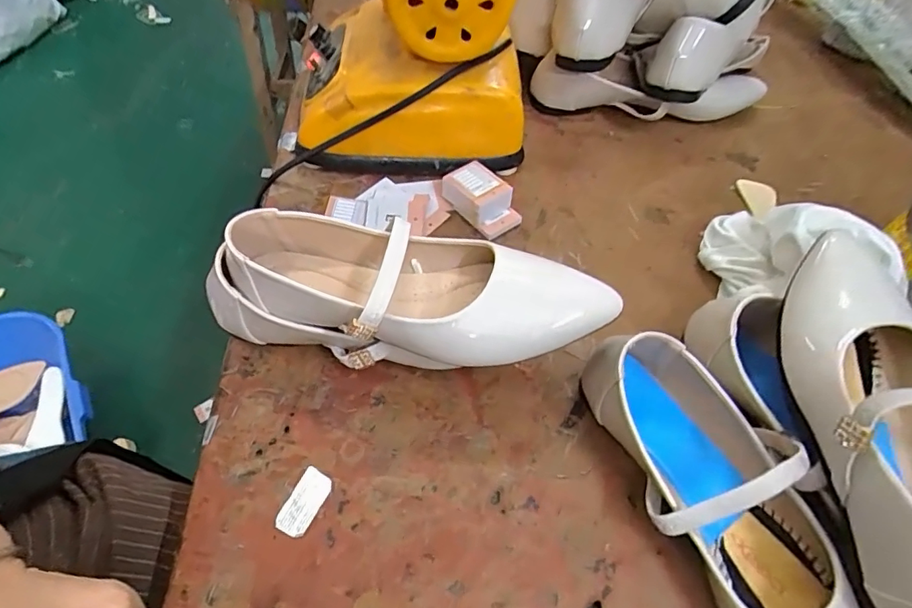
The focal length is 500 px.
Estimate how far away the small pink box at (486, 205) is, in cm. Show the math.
Opposite edges: (451, 171), (516, 226)
Actual span ≈ 7.5 cm
Span in pixels = √((516 - 451)² + (226 - 171)²) = 85 px
Depth = focal length × actual span / span in pixels = 500 × 7.5 / 85 = 44.1 cm
